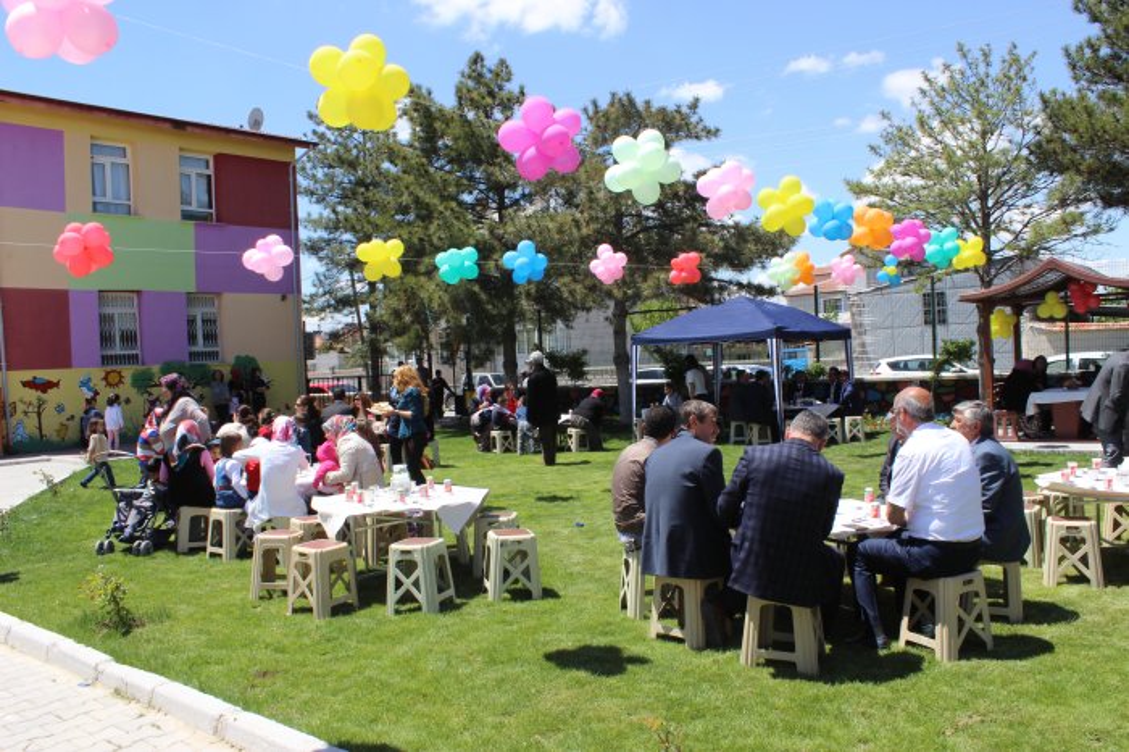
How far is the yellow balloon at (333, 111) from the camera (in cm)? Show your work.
Opposite edges: (333, 88), (333, 127)
Physical span ~ 31.1 cm
Span in pixels = 127 - 88 = 39 px
Focal length ~ 890 px
Distance from the camera = focal length * physical span / span in pixels = 890 * 31.1 / 39 = 709.7 cm
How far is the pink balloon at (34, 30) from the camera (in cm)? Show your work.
Opposite edges: (31, 0), (31, 58)
Physical span ~ 30.6 cm
Span in pixels = 58 - 0 = 58 px
Distance from the camera = focal length * physical span / span in pixels = 890 * 30.6 / 58 = 469.6 cm
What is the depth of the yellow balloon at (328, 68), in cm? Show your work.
Opposite edges: (325, 45), (325, 87)
Physical span ~ 32.3 cm
Span in pixels = 87 - 45 = 42 px
Distance from the camera = focal length * physical span / span in pixels = 890 * 32.3 / 42 = 684.5 cm
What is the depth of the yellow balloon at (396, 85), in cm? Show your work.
Opposite edges: (394, 63), (394, 101)
Physical span ~ 30.4 cm
Span in pixels = 101 - 63 = 38 px
Distance from the camera = focal length * physical span / span in pixels = 890 * 30.4 / 38 = 712.0 cm
